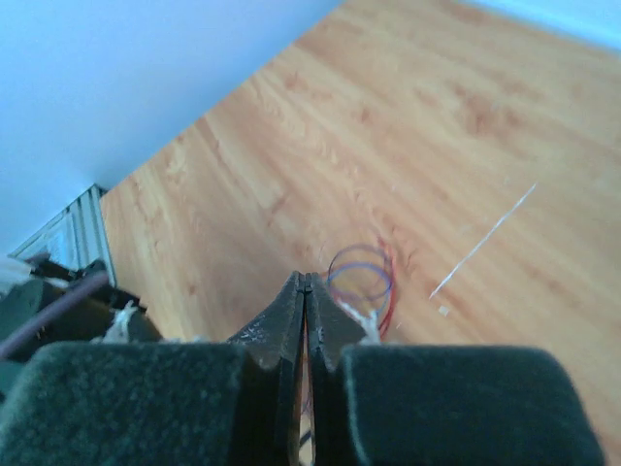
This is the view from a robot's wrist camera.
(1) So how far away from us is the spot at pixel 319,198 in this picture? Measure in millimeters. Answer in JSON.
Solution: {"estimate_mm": 512}
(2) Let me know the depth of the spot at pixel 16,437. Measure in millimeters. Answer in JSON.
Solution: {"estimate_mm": 30}
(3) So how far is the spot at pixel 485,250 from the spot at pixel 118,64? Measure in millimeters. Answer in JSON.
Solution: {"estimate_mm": 662}
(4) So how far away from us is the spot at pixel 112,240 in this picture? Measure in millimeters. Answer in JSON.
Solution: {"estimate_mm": 663}
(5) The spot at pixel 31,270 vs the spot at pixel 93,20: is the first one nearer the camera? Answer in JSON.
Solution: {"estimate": true}
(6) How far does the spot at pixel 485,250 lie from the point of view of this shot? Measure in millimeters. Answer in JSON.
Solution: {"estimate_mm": 386}
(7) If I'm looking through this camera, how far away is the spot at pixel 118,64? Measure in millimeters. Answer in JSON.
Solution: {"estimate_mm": 658}
